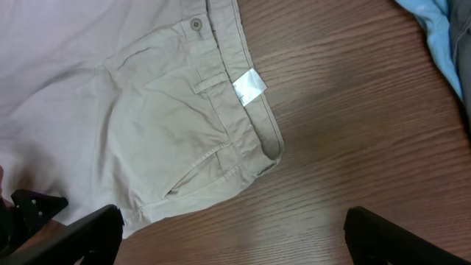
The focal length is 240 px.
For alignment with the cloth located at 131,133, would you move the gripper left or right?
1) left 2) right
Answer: 1) left
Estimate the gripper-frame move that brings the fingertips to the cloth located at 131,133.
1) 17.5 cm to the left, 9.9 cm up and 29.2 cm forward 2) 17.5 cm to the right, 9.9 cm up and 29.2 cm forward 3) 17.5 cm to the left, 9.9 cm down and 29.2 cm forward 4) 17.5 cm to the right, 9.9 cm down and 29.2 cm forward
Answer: 3) 17.5 cm to the left, 9.9 cm down and 29.2 cm forward
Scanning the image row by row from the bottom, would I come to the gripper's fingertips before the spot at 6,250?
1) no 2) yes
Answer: 1) no
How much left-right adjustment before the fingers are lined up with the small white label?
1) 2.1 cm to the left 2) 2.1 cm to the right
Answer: 2) 2.1 cm to the right
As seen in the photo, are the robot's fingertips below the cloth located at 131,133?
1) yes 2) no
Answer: 1) yes
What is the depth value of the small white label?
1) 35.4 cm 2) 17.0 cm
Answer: 1) 35.4 cm
